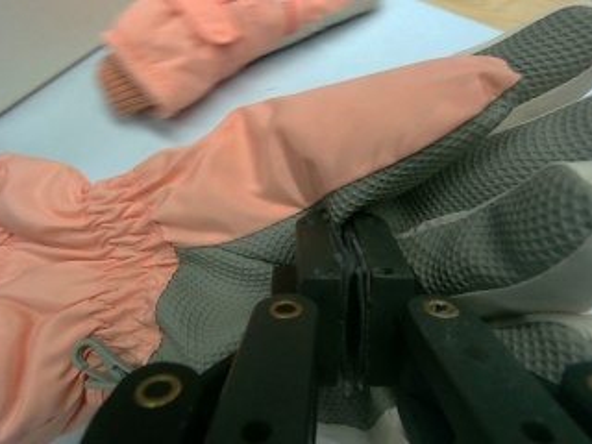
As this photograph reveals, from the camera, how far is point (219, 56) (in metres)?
0.245

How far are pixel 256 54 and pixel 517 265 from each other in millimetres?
233

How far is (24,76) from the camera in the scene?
0.281m

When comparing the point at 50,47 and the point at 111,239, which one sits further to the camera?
the point at 50,47

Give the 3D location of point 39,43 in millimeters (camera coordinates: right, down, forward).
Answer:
(-179, -125, 282)

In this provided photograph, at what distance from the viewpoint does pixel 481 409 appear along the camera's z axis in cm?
4.8

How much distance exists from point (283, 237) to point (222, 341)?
3.3cm

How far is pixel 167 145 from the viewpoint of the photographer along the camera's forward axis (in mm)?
248

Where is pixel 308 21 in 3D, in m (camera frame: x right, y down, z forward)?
(0.008, -0.131, 0.262)

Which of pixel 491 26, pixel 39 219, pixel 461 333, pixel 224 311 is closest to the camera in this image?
pixel 461 333

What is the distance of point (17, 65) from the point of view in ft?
0.909

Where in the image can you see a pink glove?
(217,185)

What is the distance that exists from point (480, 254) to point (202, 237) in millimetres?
91

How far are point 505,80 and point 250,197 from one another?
0.255 feet

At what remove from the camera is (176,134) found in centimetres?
25.2

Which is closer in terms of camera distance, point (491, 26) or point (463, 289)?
point (463, 289)

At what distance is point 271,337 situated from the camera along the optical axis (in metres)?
0.063

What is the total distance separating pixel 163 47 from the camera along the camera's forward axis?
0.235 meters
